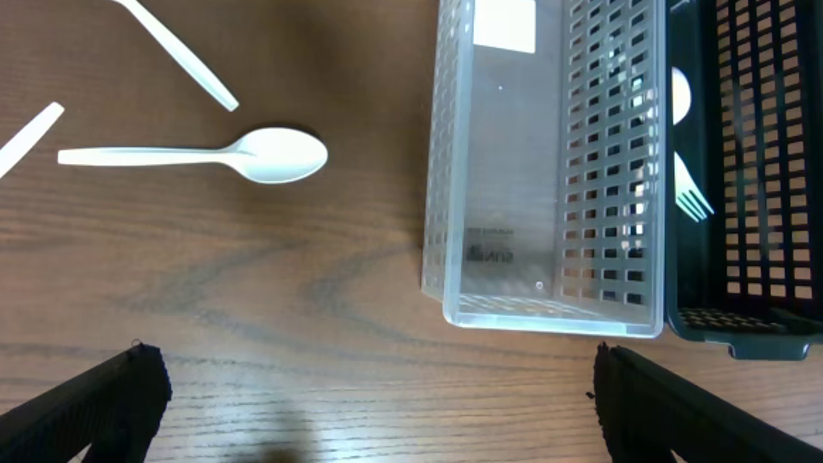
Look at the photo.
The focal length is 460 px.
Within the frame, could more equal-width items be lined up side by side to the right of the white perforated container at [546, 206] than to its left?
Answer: no
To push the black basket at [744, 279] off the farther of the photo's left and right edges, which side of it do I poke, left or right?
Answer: right
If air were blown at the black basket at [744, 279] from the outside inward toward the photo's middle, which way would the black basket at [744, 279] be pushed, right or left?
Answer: left
